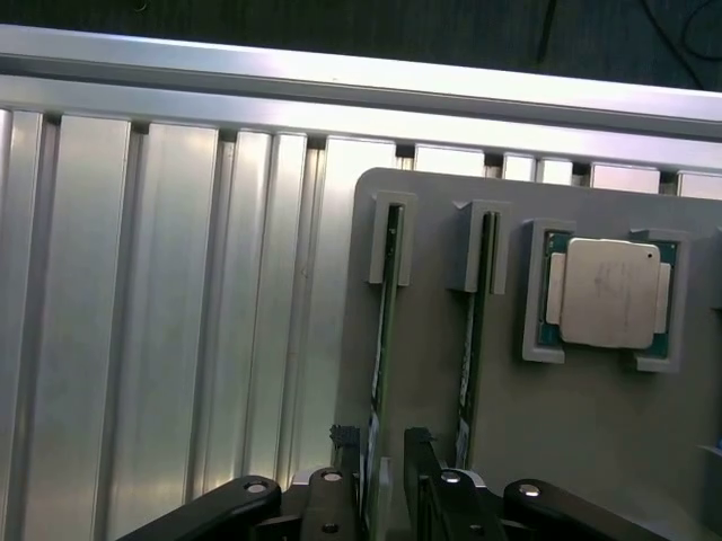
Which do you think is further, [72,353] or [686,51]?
[686,51]

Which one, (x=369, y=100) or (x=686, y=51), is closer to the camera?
(x=369, y=100)

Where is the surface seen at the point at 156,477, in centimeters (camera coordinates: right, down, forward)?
(-9.1, 9.0, 19.7)

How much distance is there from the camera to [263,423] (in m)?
0.198

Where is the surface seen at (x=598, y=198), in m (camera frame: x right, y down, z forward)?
(0.104, -0.034, 0.192)

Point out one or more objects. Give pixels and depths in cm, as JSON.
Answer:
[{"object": "processor", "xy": [610, 292], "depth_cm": 17.7}, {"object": "grey holder", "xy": [610, 452], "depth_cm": 19.0}, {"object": "worktop", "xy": [137, 338], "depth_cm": 19.8}, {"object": "ram", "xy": [386, 327], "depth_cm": 17.1}]

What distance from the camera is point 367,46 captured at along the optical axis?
1044 mm

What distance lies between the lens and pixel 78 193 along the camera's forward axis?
0.647 feet

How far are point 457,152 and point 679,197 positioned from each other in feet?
0.325

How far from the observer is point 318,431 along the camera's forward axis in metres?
0.195

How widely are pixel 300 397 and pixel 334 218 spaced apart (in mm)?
81

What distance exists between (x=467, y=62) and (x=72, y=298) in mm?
1070

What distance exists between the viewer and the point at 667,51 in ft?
3.512

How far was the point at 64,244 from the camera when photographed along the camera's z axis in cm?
19.7

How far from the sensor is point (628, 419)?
189mm

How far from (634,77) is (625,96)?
1099 mm

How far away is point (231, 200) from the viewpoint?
0.654 ft
